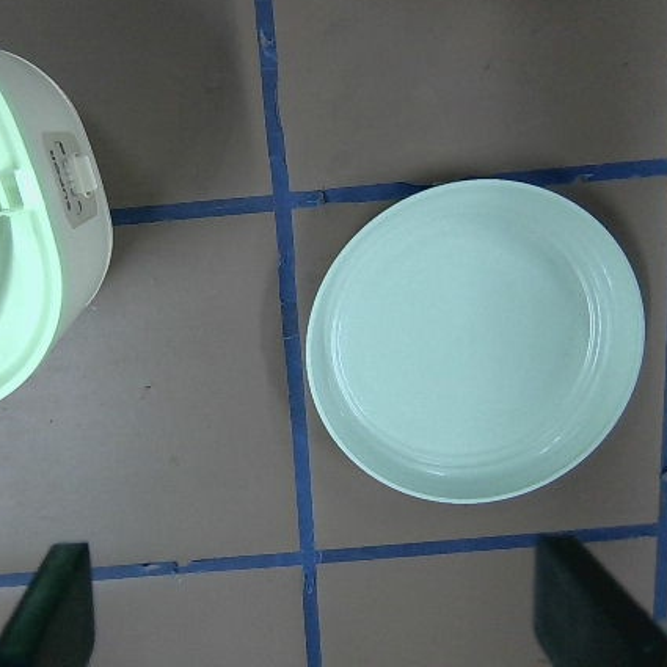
Operator: I need the distance from the fingertips to the small latch button. Give it in centimetres. Digits only.
Robot: 17.0
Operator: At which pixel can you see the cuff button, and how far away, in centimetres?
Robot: Not found.
